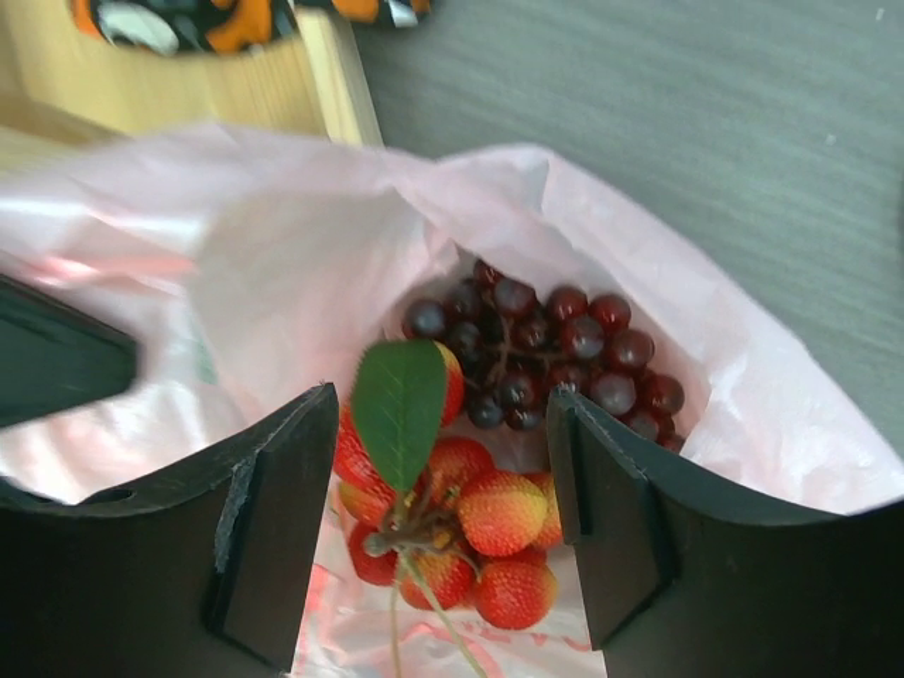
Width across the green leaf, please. The breadth of the green leaf is about 0.038 m.
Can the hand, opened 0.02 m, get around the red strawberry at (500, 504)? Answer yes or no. No
